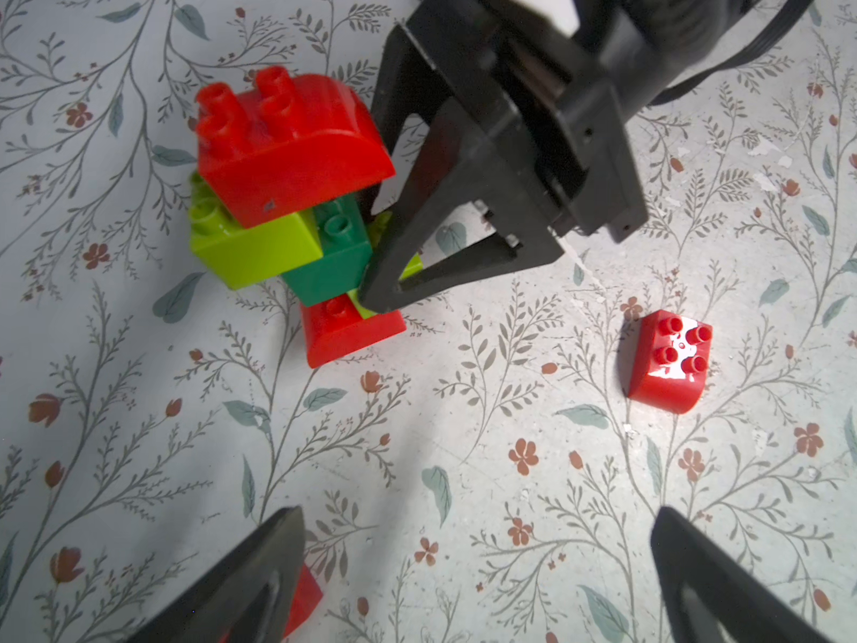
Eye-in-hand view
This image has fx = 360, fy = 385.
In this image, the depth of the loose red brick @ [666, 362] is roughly 193 millimeters.
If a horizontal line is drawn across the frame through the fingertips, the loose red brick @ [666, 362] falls above it.
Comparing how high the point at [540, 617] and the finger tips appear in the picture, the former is lower.
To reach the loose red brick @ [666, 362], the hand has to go right.
